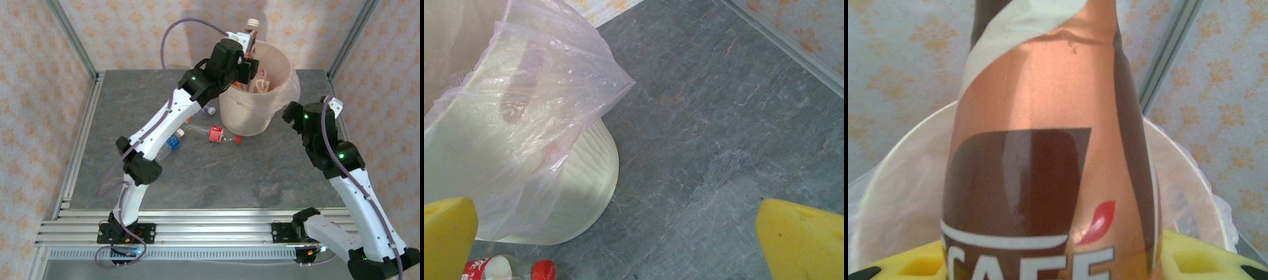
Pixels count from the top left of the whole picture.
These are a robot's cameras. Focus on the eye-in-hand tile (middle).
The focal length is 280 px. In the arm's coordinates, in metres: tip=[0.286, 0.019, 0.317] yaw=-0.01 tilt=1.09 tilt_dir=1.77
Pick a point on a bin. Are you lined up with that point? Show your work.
Bin: pixel (588, 180)
Spot straight below the gripper: (711, 271)
Gap right in the picture ≈ -0.117 m
Gap up in the picture ≈ 0.092 m
Picture right, in the arm's axes = (cos(yaw), sin(yaw)) = (cos(-0.01), sin(-0.01)) = (1.000, -0.010)
Picture up, in the arm's axes = (-sin(yaw), cos(yaw)) = (0.010, 1.000)
Move = gap right × picture right + gap up × picture up = -0.117 × (1.000, -0.010) + 0.092 × (0.010, 1.000) = (-0.116, 0.093) m
Target = tip + move = (0.286, 0.019) + (-0.116, 0.093) = (0.170, 0.112) m
Distance to move = √((-0.116)² + 0.093²) = 0.149 m
Lined up (within 0.02 m)? 0.149 ≥ 0.02, so no
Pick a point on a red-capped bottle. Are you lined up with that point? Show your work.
Red-capped bottle: pixel (542, 271)
Spot straight below the gripper: (711, 271)
Gap right in the picture ≈ -0.200 m
Gap up in the picture ≈ 0.002 m
Picture right, in the arm's axes = (cos(yaw), sin(yaw)) = (cos(-0.01), sin(-0.01)) = (1.000, -0.010)
Picture up, in the arm's axes = (-sin(yaw), cos(yaw)) = (0.010, 1.000)
Move = gap right × picture right + gap up × picture up = -0.200 × (1.000, -0.010) + 0.002 × (0.010, 1.000) = (-0.200, 0.004) m
Target = tip + move = (0.286, 0.019) + (-0.200, 0.004) = (0.086, 0.023) m
Distance to move = √((-0.200)² + 0.004²) = 0.200 m
Lined up (within 0.02 m)? 0.200 ≥ 0.02, so no
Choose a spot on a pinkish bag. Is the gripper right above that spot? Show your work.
Pinkish bag: pixel (548, 86)
Spot straight below the gripper: (711, 271)
Gap right in the picture ≈ -0.071 m
Gap up in the picture ≈ 0.105 m
Picture right, in the arm's axes = (cos(yaw), sin(yaw)) = (cos(-0.01), sin(-0.01)) = (1.000, -0.010)
Picture up, in the arm's axes = (-sin(yaw), cos(yaw)) = (0.010, 1.000)
Move = gap right × picture right + gap up × picture up = -0.071 × (1.000, -0.010) + 0.105 × (0.010, 1.000) = (-0.070, 0.106) m
Target = tip + move = (0.286, 0.019) + (-0.070, 0.106) = (0.216, 0.125) m
Distance to move = √((-0.070)² + 0.106²) = 0.127 m
Lined up (within 0.02 m)? 0.127 ≥ 0.02, so no
